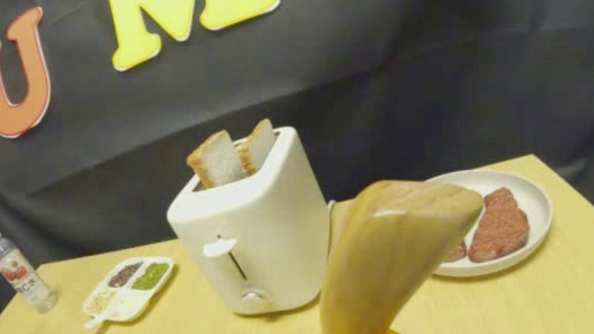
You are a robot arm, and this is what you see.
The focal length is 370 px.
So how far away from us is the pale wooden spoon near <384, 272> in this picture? 83 millimeters
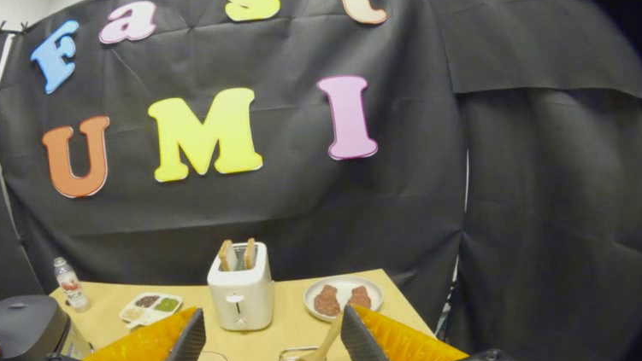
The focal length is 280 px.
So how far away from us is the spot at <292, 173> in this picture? 857 millimeters
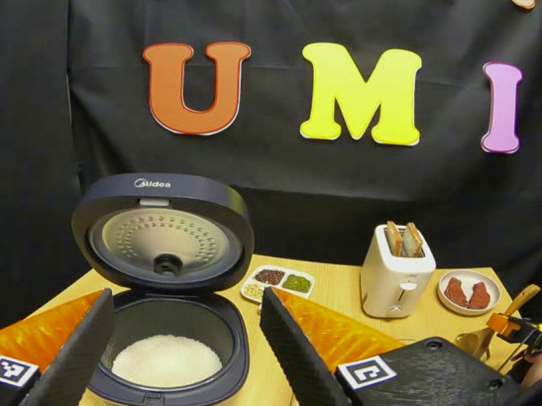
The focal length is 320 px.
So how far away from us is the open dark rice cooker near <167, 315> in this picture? 446 millimeters
